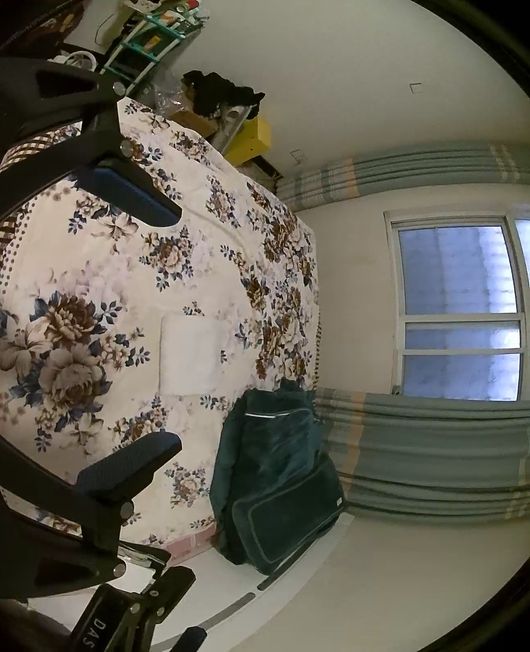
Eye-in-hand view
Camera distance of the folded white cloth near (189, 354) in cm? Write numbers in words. seventy-seven centimetres
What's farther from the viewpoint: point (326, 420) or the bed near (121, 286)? point (326, 420)
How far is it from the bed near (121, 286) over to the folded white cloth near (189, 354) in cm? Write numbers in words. thirty centimetres
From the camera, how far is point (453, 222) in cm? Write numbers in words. one hundred twenty-seven centimetres
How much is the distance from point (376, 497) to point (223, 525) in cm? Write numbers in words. ninety-eight centimetres
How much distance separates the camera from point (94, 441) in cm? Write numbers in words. fifty-three centimetres
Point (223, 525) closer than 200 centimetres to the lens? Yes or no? yes
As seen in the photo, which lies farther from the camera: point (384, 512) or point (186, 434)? point (384, 512)
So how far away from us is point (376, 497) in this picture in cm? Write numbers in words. one hundred fourteen centimetres
